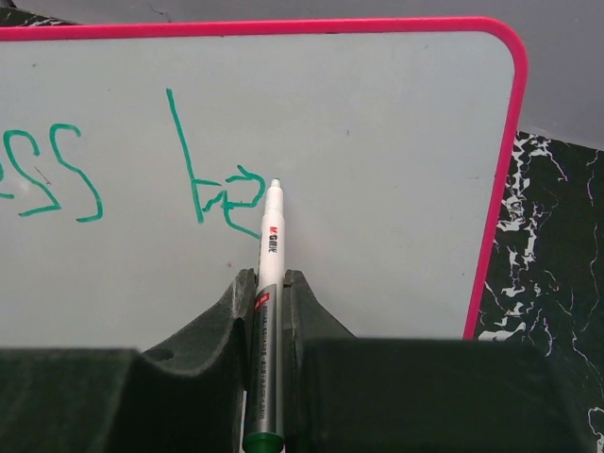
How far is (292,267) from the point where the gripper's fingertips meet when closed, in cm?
7.8

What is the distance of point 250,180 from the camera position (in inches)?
8.15

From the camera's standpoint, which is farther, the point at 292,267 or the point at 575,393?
the point at 575,393

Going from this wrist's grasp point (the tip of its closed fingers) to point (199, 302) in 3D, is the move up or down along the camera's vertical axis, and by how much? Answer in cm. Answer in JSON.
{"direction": "down", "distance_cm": 2.5}

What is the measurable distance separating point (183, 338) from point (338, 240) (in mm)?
144

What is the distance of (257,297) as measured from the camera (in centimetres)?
12.4

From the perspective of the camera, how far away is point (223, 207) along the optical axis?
0.213 m

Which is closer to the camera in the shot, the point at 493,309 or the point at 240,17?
the point at 493,309

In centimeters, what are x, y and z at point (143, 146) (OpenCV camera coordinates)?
(-7.8, -3.9, 20.0)

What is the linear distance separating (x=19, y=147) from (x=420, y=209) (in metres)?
0.205

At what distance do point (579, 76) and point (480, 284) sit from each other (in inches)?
14.29

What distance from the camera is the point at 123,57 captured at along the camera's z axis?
184mm

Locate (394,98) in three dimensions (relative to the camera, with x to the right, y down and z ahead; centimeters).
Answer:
(4.2, -5.9, 18.9)

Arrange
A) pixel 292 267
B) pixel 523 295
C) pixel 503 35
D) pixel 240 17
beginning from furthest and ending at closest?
pixel 240 17, pixel 523 295, pixel 292 267, pixel 503 35

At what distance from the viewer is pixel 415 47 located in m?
0.180

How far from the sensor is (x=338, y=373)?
0.108 feet

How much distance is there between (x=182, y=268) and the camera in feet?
0.750

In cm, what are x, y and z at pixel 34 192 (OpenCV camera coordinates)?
(-14.1, -1.8, 21.1)

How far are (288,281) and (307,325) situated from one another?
0.036 metres

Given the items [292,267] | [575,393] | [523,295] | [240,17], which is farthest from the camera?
[240,17]

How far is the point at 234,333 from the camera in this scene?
3.44 inches

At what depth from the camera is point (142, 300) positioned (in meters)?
0.238

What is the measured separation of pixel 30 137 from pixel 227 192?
0.332ft

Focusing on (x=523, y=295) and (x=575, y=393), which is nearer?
(x=575, y=393)

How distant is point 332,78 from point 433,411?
175 mm

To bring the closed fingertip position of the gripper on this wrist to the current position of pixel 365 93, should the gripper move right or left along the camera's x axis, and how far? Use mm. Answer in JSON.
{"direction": "right", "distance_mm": 41}

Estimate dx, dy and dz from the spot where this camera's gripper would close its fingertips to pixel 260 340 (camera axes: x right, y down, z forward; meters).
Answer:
(0.001, 0.011, -0.041)
